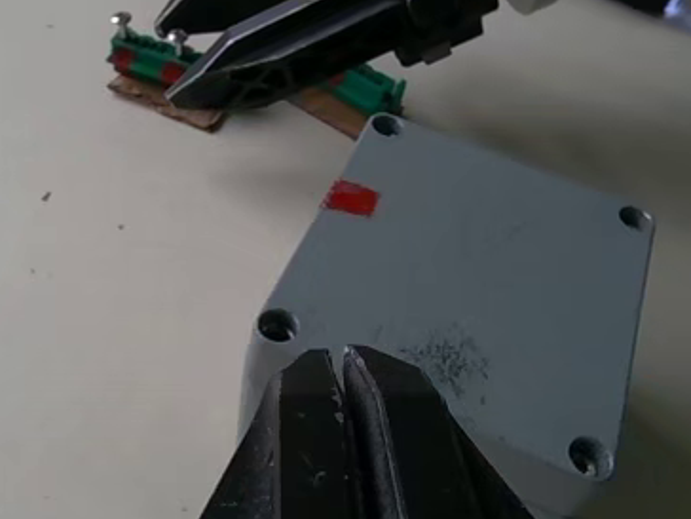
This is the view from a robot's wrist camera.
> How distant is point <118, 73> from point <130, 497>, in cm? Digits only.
15.9
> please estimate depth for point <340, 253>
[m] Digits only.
0.163
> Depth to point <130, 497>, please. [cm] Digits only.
17.6
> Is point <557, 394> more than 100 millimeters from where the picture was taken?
yes
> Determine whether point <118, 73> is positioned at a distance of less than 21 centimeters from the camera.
no
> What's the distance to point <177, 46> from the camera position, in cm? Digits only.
26.0
